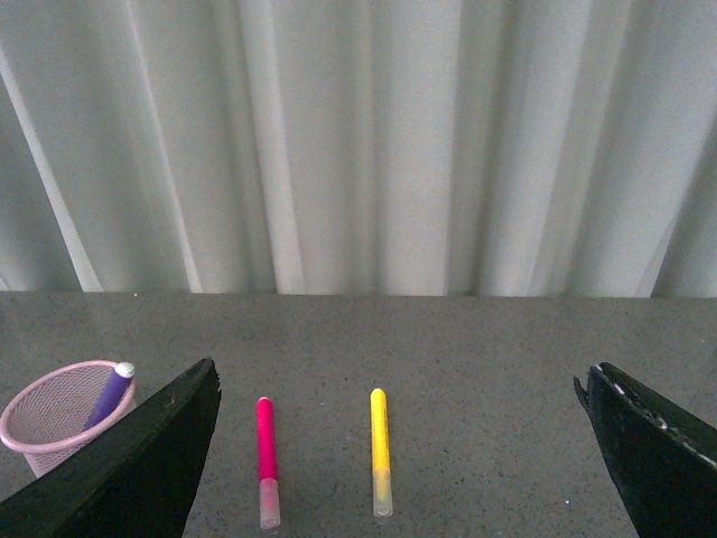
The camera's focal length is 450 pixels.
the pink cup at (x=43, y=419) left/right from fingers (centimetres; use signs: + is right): -26.2
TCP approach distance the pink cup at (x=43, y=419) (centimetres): 17.2
